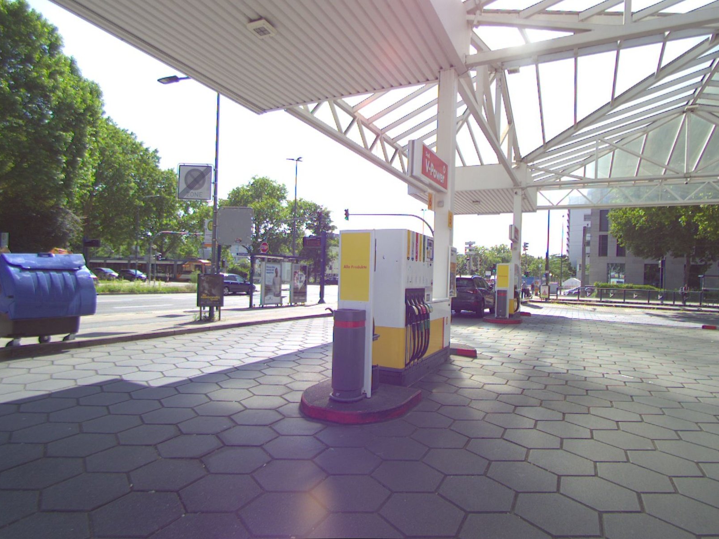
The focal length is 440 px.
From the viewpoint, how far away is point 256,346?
8.27 m

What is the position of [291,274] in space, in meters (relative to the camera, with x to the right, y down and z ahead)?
(-3.33, 0.26, 21.81)

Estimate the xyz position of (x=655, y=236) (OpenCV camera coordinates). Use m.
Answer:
(37.67, -3.99, 56.76)

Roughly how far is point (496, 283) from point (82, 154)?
3664 cm

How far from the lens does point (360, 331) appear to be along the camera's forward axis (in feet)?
15.5

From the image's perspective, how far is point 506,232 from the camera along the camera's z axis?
1640 centimetres

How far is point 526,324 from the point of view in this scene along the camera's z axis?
44.0ft

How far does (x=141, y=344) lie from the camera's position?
8009 mm

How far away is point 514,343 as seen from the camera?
9685mm

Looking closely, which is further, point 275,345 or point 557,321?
point 557,321

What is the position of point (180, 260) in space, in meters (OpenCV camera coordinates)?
(-27.04, -1.32, 66.61)

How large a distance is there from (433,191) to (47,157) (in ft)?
125

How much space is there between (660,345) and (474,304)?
6877mm

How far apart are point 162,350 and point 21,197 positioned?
38.7 m

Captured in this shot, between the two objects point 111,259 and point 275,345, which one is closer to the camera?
point 275,345

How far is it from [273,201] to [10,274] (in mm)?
71033

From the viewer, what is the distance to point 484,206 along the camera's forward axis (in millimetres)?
23397

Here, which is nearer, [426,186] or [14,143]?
[426,186]

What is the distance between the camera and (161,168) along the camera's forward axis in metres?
58.0

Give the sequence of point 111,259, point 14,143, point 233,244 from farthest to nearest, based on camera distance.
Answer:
point 111,259 > point 14,143 > point 233,244

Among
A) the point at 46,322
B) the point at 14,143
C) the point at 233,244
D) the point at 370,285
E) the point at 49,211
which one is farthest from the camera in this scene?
the point at 49,211

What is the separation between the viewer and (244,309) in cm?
1718

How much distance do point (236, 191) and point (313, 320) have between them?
69.4 meters
